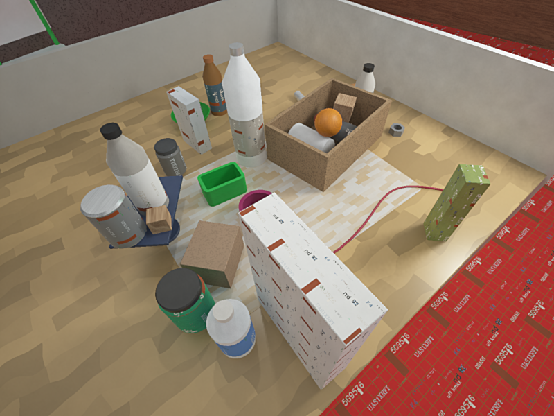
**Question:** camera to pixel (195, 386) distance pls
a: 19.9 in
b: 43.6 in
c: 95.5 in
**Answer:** a

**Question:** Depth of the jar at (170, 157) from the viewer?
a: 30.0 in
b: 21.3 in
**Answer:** a

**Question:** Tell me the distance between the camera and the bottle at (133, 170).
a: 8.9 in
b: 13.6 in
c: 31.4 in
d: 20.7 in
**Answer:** d

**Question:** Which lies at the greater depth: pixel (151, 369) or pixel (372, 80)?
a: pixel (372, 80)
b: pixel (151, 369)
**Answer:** a

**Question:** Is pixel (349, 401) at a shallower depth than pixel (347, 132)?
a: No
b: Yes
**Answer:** a

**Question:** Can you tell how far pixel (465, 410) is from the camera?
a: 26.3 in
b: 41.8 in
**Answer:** b

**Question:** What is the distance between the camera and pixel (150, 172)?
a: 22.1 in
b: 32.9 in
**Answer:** a

